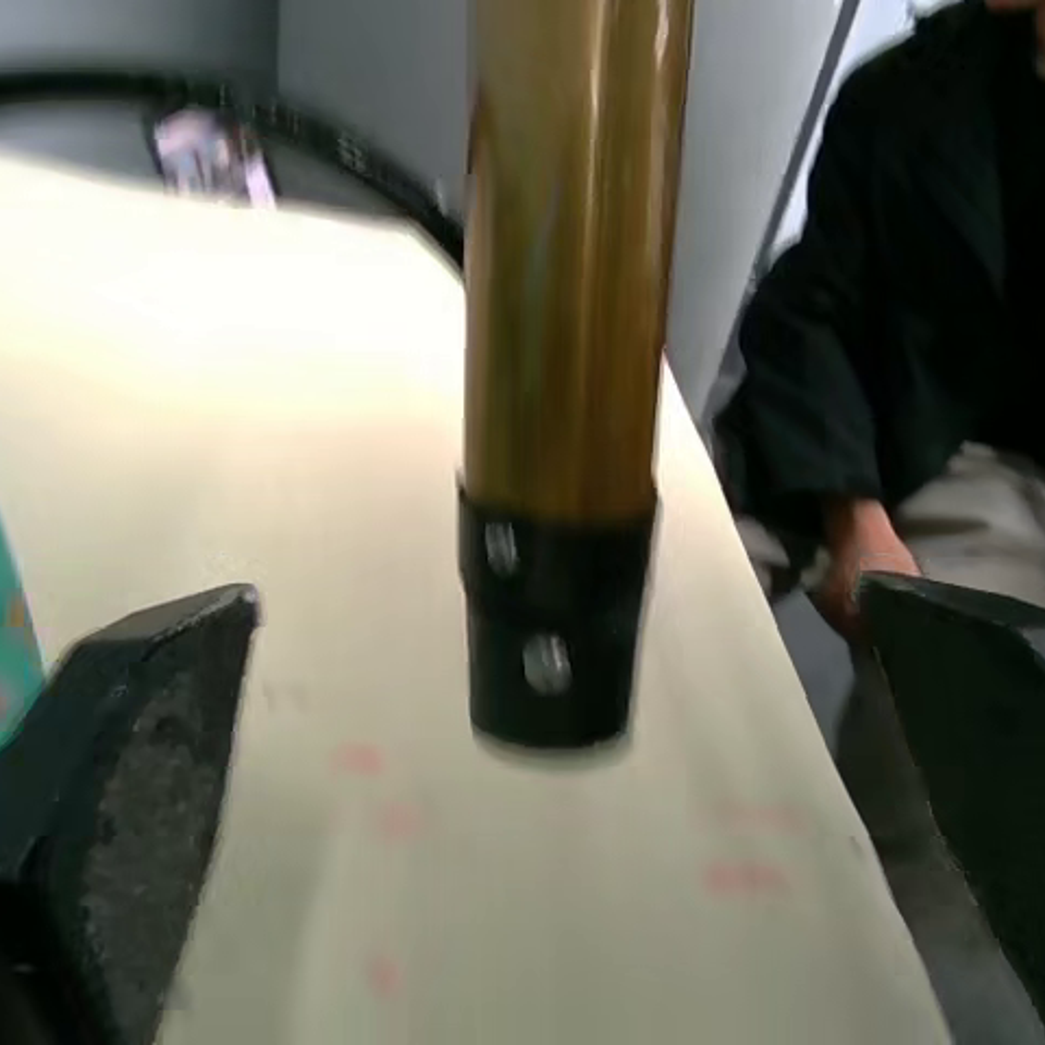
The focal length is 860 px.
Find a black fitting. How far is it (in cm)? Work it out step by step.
Location: (556, 593)
Edges: (470, 618), (639, 632)
Span in the image = sqrt((639 - 470)^2 + (632 - 618)^2) = 170 px
Real span: about 2.0 cm
Distance from the camera = focal length * real span / span in the image = 860 * 2.0 / 170 = 10.1 cm
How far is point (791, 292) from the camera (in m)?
0.838
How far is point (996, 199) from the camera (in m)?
0.767
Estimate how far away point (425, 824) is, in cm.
19.8
